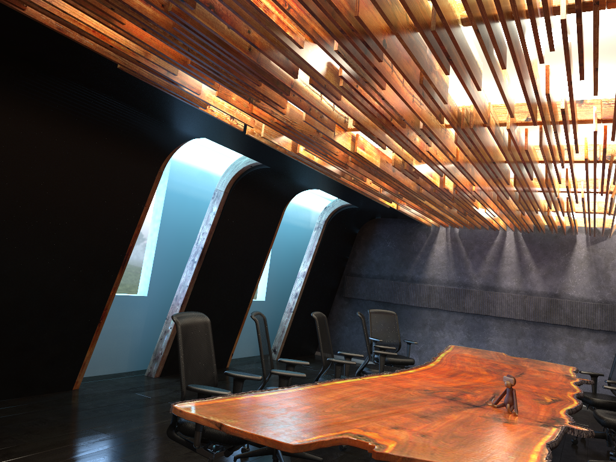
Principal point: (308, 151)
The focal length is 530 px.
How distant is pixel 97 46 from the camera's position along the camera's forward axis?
365cm

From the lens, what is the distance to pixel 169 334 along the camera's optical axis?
7393mm

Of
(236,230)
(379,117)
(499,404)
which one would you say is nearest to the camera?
(499,404)

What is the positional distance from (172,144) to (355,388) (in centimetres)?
360

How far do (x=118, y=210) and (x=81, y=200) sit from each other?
0.53 meters

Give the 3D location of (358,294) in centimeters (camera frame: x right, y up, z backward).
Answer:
(109, -308, -1140)

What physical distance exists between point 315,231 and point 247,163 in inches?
134

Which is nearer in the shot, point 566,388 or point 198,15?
point 198,15

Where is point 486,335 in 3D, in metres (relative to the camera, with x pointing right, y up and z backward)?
(3.40, -3.51, -10.05)

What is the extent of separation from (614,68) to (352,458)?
4.19 meters

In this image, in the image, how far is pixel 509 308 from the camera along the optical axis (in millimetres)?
9965

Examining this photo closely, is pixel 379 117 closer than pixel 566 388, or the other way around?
pixel 379 117

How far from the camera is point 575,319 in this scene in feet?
30.9

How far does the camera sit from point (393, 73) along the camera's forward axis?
3639 millimetres

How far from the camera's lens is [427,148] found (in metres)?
5.20

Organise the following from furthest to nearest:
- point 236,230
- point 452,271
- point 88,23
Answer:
point 452,271, point 236,230, point 88,23

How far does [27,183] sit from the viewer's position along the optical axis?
5073 mm

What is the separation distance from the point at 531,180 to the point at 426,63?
10.4 feet

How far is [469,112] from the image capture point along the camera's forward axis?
15.0ft

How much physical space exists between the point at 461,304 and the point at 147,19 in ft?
30.0

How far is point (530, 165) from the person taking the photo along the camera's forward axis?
18.6 ft

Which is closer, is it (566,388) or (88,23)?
(88,23)

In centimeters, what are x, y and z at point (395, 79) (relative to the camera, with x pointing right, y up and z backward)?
(61, 51, -368)
